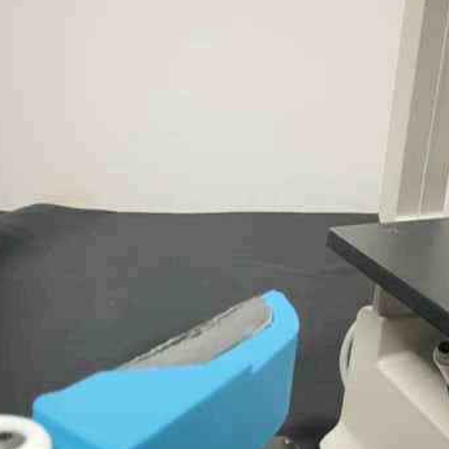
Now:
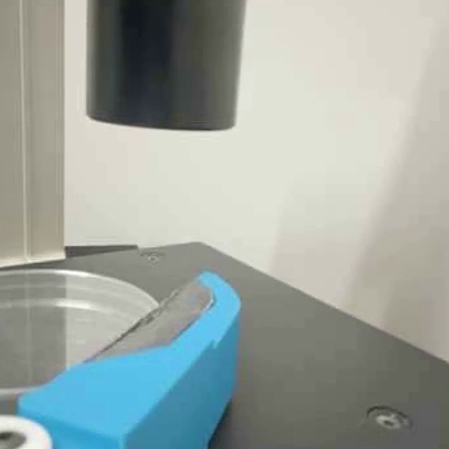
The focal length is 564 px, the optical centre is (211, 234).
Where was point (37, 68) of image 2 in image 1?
[438, 145]
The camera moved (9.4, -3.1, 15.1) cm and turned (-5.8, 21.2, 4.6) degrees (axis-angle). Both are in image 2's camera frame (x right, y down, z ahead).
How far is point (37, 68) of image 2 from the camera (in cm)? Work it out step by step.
In image 1: (438, 145)
Lens distortion: small
With the camera's turn undone = (438, 145) rotated by (5.8, -21.2, -4.6) degrees = (211, 84)
Parallax in x = 211 − 37 = 174 px
Pixels from centre = 211 − 211 = 0 px
Depth = (focal length × move right − pixels from centre × move ahead) ÷ parallax = (564 × 9.4 − 0 × 15.1) ÷ 174 = (5301.6 − 0) ÷ 174 = 5301.6 ÷ 174 = 30.5 cm
